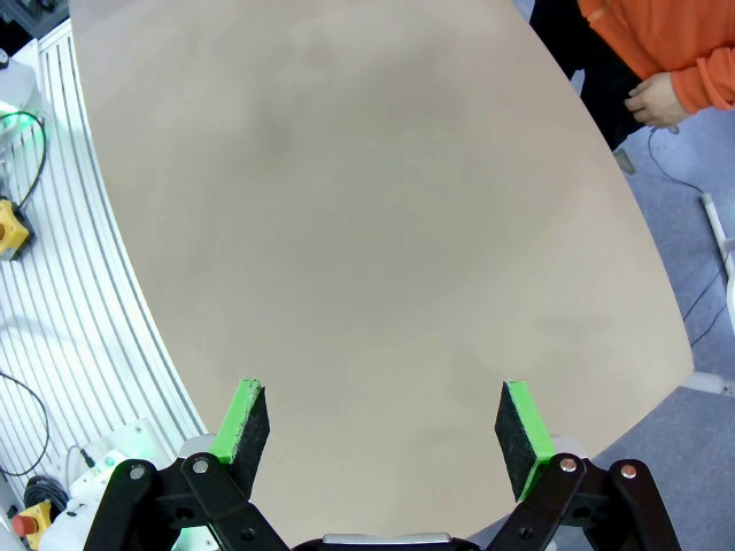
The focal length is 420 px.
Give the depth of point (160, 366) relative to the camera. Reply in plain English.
Roughly 0.567 meters.

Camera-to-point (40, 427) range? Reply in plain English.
Approximately 0.547 meters.

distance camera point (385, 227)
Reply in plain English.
Roughly 0.450 meters from the viewpoint.

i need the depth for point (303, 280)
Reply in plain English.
Around 0.442 meters.

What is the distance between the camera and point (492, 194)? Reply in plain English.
Maybe 0.459 meters.

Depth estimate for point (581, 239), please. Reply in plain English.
Maybe 0.462 meters.

